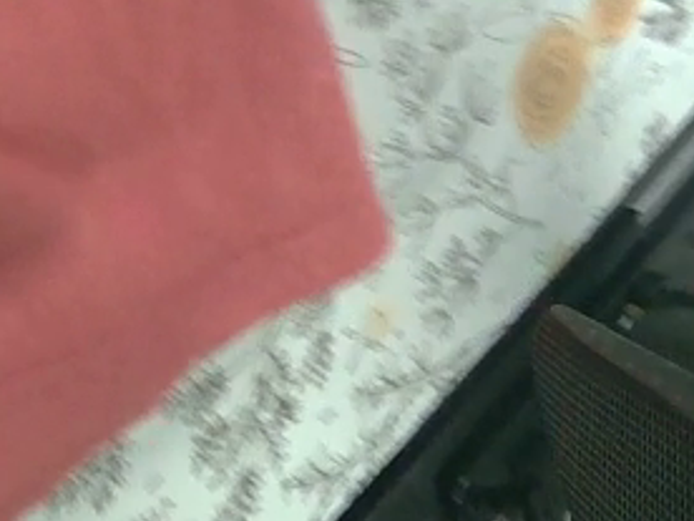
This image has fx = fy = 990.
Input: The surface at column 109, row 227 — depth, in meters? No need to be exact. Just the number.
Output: 0.20
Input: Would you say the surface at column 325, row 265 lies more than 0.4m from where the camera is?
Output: no
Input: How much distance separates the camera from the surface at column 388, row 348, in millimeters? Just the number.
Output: 287
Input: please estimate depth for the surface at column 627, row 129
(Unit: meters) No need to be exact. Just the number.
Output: 0.35
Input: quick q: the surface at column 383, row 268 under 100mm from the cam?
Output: no
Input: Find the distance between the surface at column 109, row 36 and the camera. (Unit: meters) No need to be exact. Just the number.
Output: 0.19
